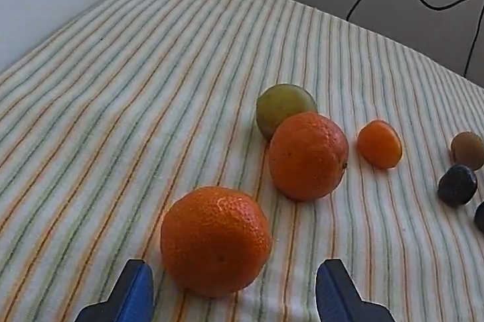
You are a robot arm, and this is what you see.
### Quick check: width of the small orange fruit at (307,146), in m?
The small orange fruit at (307,146): about 0.034 m.

